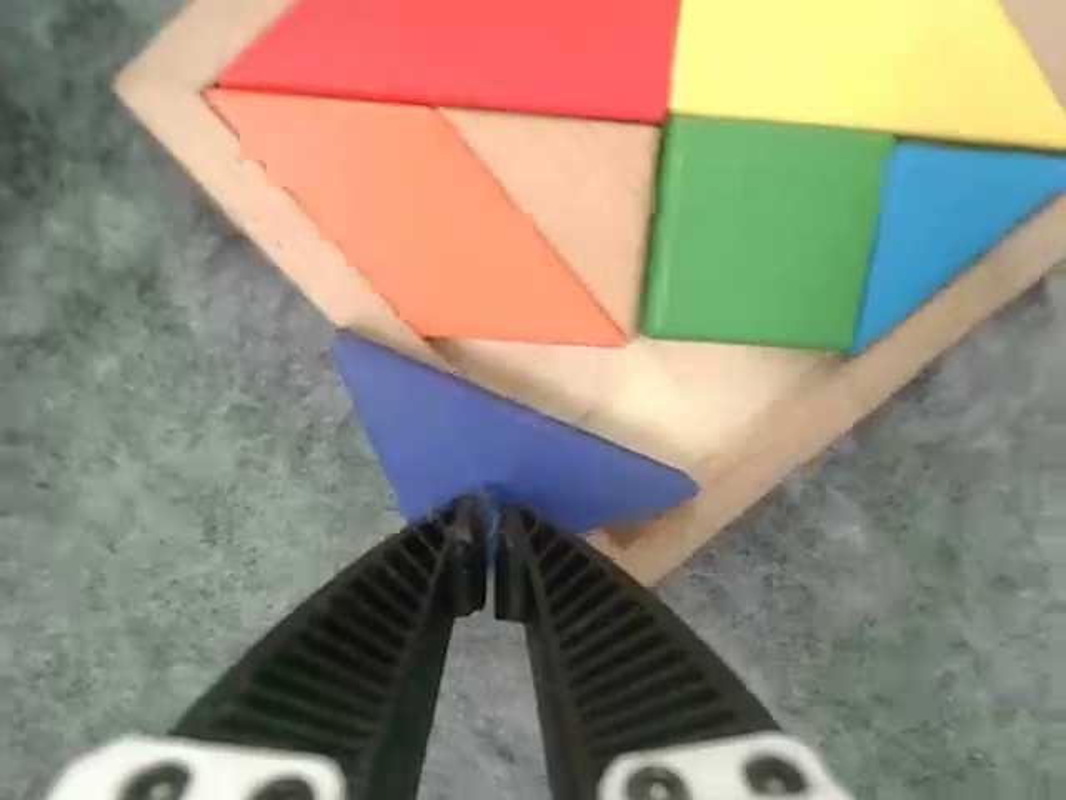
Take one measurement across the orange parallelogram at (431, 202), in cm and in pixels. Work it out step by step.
True span ≈ 2.6 cm
Edge pixels: (360, 270), (480, 157)
Span in pixels = √((480 − 360)² + (270 − 157)²) = 165 px
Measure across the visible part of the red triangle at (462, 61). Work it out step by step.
True span ≈ 6.4 cm
Edge pixels: (239, 61), (672, 61)
Span in pixels = 672 − 239 = 433 px
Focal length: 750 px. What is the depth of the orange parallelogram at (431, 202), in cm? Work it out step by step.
Distance from the camera = focal length × true span ÷ span in pixels = 750 × 2.6 ÷ 165 = 11.8 cm
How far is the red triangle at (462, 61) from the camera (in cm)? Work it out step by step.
Distance from the camera = focal length × true span ÷ span in pixels = 750 × 6.4 ÷ 433 = 11.1 cm
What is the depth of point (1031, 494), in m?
0.148
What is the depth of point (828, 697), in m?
0.156
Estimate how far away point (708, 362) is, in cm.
13.5
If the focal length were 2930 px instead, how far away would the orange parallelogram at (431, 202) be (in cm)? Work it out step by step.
Distance from the camera = focal length × true span ÷ span in pixels = 2930 × 2.6 ÷ 165 = 46.2 cm
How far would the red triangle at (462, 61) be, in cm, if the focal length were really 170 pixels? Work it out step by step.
Distance from the camera = focal length × true span ÷ span in pixels = 170 × 6.4 ÷ 433 = 2.5 cm
